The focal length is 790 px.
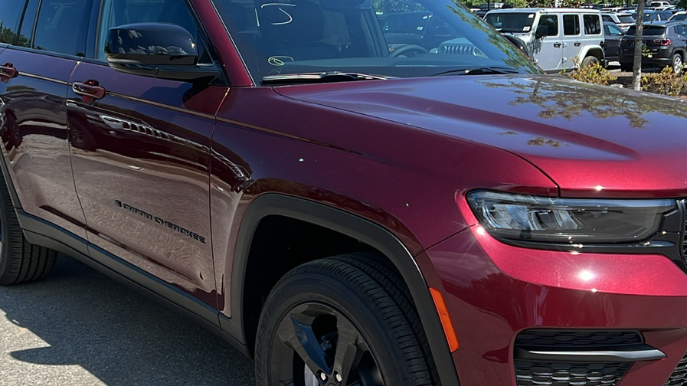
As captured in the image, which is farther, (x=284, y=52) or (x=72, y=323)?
(x=72, y=323)

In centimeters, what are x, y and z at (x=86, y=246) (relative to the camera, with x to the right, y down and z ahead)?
(-121, 26, 387)

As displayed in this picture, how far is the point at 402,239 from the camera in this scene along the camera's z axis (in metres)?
2.12

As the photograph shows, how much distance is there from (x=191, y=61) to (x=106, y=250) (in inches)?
47.3

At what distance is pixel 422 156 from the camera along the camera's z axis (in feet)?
7.11

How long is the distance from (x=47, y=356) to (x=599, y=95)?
9.29ft

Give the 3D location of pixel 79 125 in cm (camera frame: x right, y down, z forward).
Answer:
(-117, -30, 368)

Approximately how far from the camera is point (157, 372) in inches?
146

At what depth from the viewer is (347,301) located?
2263 mm

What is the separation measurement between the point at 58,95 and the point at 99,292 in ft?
4.80

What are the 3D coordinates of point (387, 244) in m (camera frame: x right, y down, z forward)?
(0.12, 0.14, 2.16)

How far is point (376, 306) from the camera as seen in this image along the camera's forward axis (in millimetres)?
2193

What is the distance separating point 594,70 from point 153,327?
9.47 meters

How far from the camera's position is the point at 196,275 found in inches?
121

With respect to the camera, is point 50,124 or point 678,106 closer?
point 678,106

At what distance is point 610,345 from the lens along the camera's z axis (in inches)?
77.5

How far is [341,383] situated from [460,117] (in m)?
0.89

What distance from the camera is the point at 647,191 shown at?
6.49ft

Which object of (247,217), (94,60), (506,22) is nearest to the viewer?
(247,217)

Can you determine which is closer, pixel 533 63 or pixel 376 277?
pixel 376 277

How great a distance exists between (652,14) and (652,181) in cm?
3051

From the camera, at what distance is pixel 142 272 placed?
3.45 m

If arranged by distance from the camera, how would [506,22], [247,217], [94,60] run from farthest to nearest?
[506,22]
[94,60]
[247,217]
